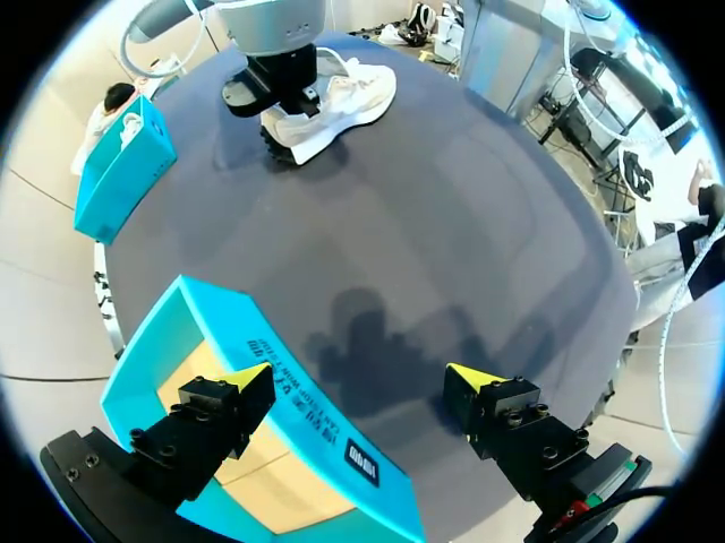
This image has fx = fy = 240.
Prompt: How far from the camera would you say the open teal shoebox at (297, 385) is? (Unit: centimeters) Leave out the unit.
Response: 23.9

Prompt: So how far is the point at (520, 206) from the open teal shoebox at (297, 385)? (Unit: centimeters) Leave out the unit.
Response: 42.8

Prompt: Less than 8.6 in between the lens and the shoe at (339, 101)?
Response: No.

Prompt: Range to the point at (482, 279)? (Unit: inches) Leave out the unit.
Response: 12.2

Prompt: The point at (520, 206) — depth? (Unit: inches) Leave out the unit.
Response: 13.0

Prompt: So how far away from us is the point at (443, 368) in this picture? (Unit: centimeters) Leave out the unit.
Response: 28.8

